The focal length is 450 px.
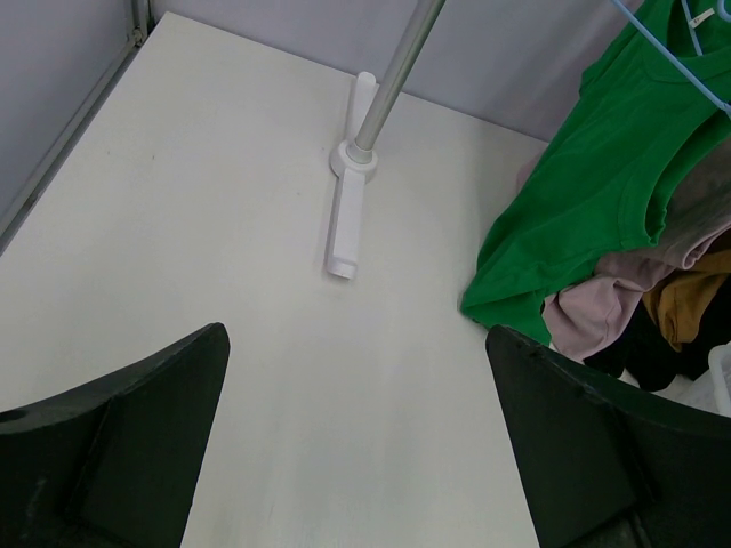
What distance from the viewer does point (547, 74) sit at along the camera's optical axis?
0.681 metres

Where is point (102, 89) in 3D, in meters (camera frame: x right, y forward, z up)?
(-0.341, 0.566, 0.243)

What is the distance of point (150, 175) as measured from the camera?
0.498 metres

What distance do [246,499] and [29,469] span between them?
0.346m

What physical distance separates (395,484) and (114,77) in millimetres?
610

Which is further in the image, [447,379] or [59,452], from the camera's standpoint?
[447,379]

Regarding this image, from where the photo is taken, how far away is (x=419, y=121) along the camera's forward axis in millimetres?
699

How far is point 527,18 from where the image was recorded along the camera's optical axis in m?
0.614

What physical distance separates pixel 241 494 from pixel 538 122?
71.2 cm

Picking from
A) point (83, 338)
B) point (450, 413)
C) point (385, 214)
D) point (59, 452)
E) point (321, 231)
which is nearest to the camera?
point (59, 452)

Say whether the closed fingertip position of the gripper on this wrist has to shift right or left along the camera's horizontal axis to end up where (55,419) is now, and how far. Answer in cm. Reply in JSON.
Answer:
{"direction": "left", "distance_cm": 4.9}

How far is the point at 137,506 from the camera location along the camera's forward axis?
9.0cm

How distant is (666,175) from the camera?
0.396 m

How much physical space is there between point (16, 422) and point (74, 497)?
1.5 centimetres

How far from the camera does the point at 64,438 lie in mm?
68

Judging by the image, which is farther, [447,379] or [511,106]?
[511,106]

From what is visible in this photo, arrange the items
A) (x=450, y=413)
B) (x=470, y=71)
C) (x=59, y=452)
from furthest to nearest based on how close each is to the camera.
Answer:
1. (x=470, y=71)
2. (x=450, y=413)
3. (x=59, y=452)

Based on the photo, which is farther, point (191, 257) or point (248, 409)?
point (191, 257)

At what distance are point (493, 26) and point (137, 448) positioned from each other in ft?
2.311

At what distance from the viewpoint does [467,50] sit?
660 millimetres

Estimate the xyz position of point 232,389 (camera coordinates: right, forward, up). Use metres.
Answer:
(-0.123, 0.406, -0.102)

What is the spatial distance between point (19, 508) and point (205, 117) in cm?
58.1

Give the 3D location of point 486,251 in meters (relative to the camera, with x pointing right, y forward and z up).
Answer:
(0.155, 0.582, 0.035)

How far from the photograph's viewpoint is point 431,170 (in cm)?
64.7

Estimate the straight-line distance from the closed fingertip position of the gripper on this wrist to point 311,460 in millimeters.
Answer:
289

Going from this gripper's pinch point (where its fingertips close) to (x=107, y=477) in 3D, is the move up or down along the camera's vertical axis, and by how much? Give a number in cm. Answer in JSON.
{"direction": "down", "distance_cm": 1.7}

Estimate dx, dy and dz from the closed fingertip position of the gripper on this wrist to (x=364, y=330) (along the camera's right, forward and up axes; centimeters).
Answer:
(0.0, 33.0, -3.7)
